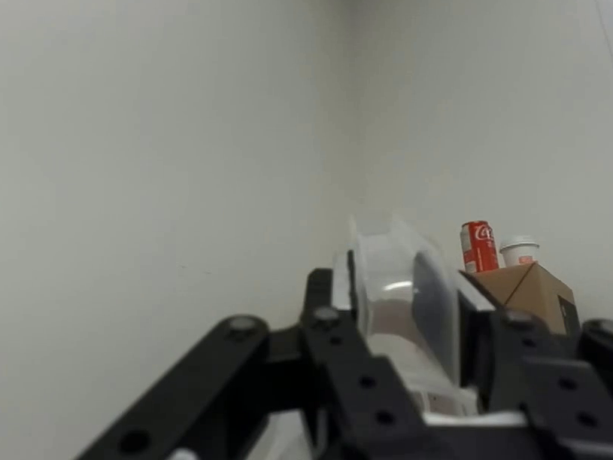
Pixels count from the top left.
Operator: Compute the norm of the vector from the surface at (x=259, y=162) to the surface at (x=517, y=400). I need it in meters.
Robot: I'd say 0.869 m.
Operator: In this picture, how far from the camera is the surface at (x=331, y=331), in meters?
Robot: Maybe 0.123 m.
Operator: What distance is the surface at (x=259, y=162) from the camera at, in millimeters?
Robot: Somewhere near 954 mm.
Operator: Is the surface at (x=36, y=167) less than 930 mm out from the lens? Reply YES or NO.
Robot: YES
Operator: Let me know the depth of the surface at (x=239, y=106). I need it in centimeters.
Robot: About 93.6 cm from the camera.
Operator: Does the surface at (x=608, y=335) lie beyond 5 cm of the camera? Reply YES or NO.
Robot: YES
